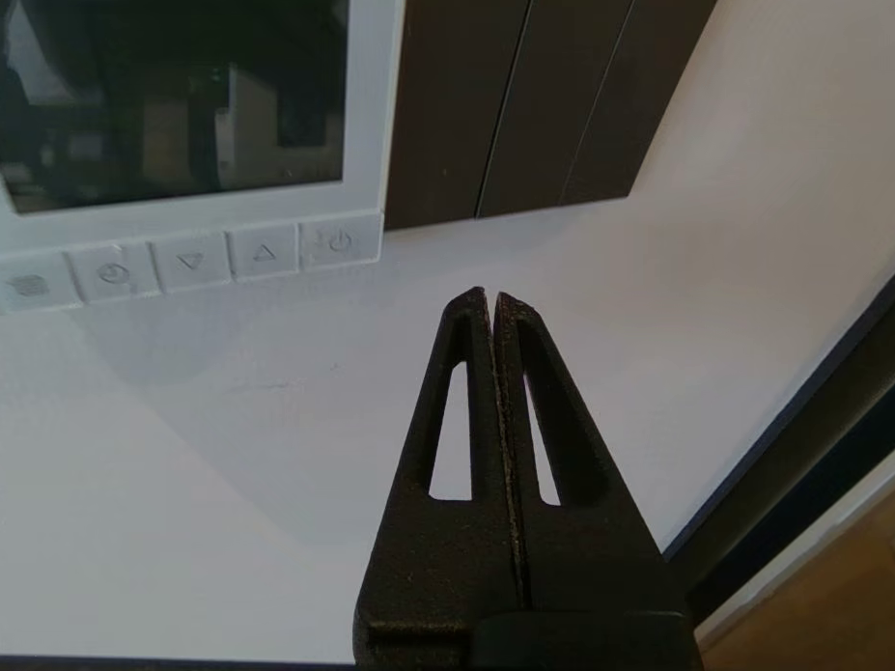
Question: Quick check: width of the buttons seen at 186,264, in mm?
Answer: 15 millimeters

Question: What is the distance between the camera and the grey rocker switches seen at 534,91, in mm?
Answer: 150 millimeters

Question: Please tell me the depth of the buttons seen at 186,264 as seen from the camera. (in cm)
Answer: 13.9 centimeters

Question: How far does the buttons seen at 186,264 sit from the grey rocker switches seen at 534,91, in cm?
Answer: 9.1 centimeters

